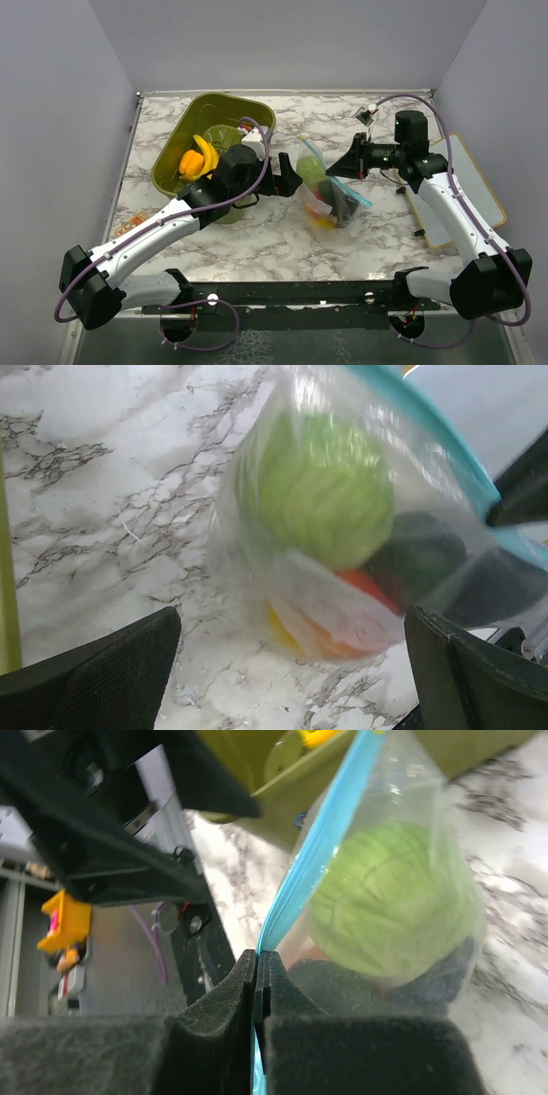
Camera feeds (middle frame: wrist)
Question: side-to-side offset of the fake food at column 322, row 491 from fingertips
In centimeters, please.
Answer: 1.3 cm to the right.

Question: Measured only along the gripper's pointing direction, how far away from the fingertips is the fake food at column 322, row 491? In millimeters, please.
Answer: Roughly 49 mm.

